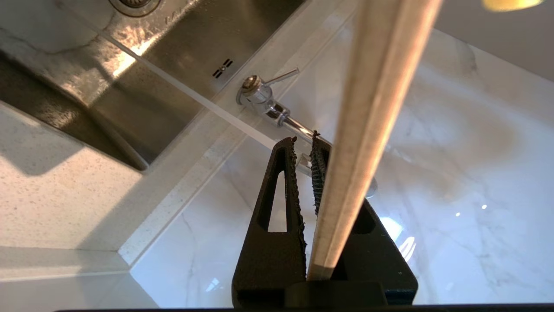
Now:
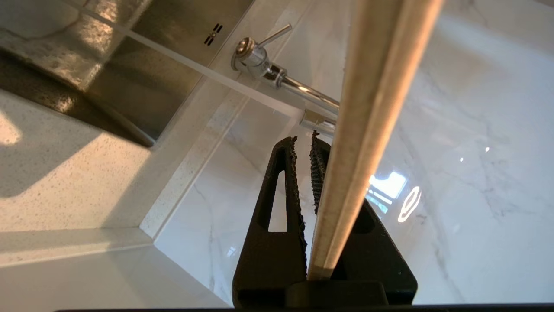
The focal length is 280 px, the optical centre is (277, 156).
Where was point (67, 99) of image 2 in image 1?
[68, 114]
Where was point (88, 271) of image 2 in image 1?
[50, 297]
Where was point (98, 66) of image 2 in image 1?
[106, 84]
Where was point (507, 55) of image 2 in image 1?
[506, 121]
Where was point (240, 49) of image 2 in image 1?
[247, 85]
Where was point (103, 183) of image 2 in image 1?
[87, 203]
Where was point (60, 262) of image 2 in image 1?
[22, 285]
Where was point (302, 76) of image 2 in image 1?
[303, 120]
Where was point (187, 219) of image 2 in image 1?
[169, 249]
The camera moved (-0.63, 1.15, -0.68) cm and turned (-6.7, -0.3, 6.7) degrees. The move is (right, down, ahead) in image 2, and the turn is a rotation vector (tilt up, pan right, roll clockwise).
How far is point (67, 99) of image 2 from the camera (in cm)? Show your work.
Match in image 1: (68, 114)
Lens distortion: small
With the camera's turn undone = (68, 114) rotated by (6.7, 0.3, -6.7) degrees = (61, 105)
Parallax in x = 61 - 67 = -6 px, too small to triangulate
Depth by eye ~ 42.9 cm
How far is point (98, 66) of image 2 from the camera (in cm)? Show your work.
Match in image 1: (106, 84)
Lens distortion: small
With the camera's turn undone = (106, 84) rotated by (6.7, 0.3, -6.7) degrees = (93, 70)
Parallax in x = 93 - 98 = -5 px, too small to triangulate
Depth by eye ~ 55.1 cm
